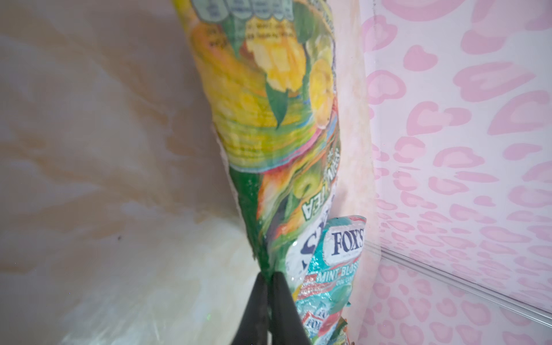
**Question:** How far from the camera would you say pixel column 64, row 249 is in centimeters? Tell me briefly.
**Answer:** That's 6.3 centimetres.

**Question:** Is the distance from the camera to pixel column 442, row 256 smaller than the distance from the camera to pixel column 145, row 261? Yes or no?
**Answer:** No.

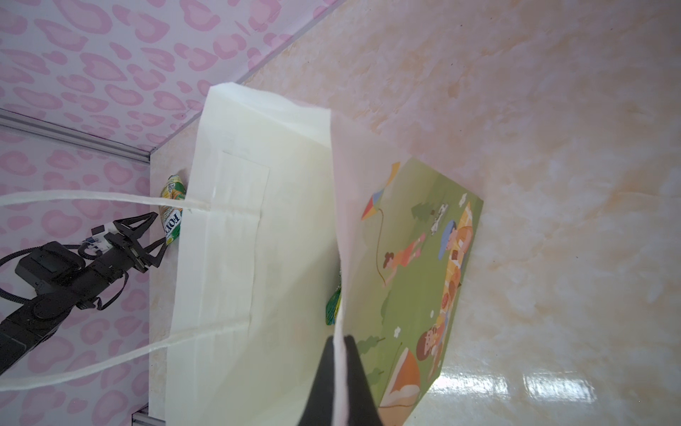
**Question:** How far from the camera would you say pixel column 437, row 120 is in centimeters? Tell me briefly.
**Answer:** That's 32.9 centimetres.

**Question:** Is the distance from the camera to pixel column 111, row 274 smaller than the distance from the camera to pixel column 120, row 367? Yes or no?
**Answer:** Yes.

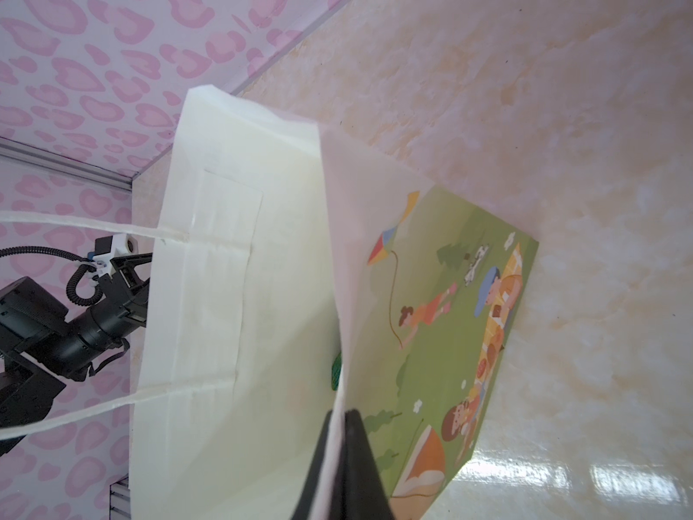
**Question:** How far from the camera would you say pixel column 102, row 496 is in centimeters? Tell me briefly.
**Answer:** That's 66.4 centimetres.

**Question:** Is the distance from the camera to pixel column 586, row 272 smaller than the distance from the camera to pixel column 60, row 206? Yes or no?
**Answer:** Yes.

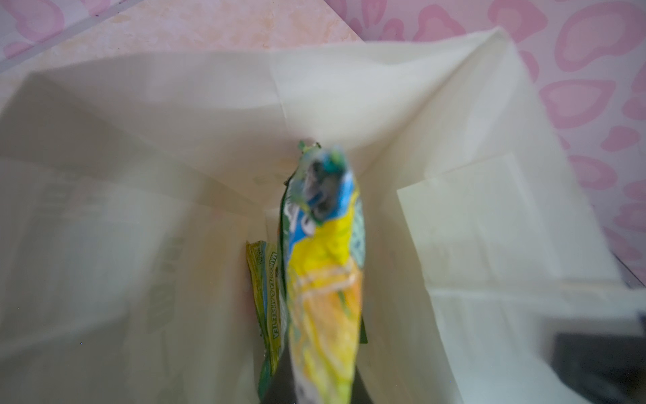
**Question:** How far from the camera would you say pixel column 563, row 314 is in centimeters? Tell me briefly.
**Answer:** That's 6.3 centimetres.

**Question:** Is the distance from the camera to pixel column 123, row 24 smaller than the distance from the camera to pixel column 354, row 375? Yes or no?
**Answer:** No.

